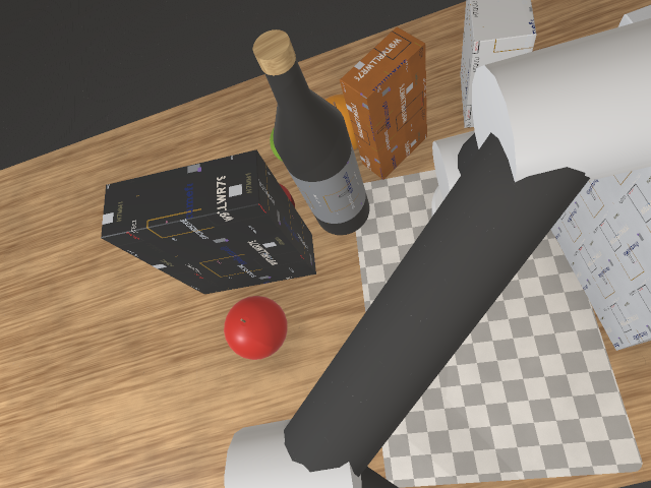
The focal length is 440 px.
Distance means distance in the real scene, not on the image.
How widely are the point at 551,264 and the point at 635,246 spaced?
150mm

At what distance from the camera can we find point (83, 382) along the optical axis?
0.609 metres

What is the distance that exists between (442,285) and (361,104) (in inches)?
11.79

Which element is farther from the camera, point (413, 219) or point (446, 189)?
point (413, 219)

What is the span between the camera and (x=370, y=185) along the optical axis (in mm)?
621

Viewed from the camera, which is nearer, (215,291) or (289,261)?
(289,261)

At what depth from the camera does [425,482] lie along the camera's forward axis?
1.562 feet

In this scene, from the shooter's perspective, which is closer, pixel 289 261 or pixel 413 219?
pixel 289 261

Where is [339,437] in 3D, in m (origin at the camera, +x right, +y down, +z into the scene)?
(0.008, 0.115, 0.263)

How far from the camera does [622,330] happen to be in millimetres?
453

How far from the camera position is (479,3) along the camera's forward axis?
0.496 m

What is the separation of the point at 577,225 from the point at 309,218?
1.079 ft

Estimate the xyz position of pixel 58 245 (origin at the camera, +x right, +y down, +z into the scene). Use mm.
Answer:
(-427, 2, 707)

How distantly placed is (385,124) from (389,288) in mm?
311

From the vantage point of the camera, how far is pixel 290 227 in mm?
495

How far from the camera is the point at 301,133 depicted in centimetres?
41.0

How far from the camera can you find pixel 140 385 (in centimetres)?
58.9
